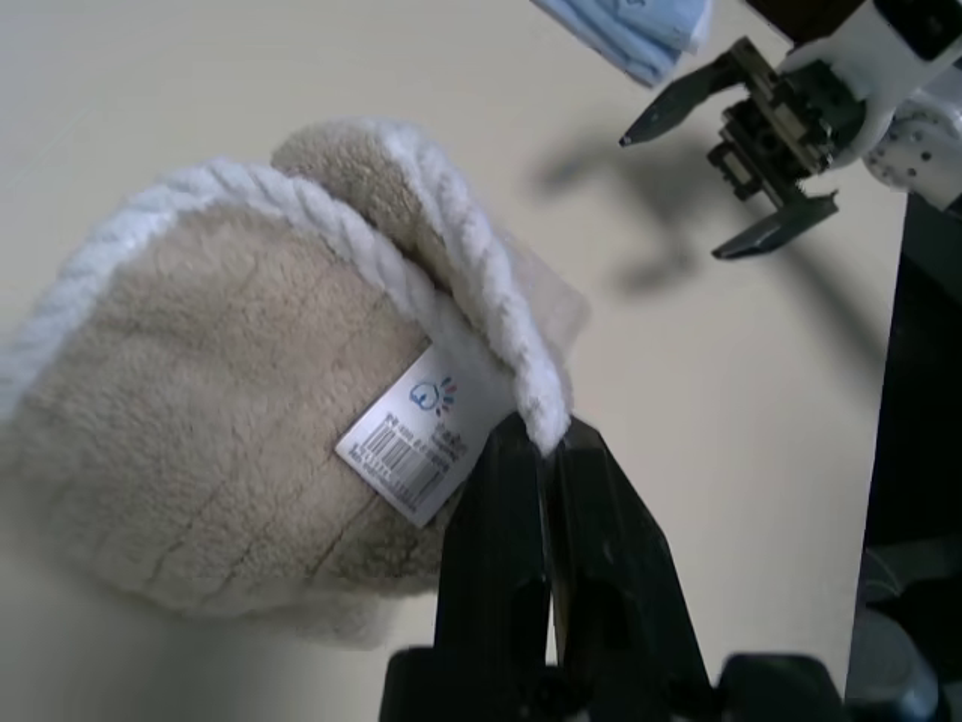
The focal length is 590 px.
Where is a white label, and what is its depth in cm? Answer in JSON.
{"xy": [415, 444], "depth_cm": 12.7}
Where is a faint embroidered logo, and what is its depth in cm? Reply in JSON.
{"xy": [432, 397], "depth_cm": 12.8}
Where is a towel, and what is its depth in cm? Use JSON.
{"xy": [642, 36], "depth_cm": 45.2}
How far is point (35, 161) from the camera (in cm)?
23.3
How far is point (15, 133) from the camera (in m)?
0.23
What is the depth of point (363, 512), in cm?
12.6
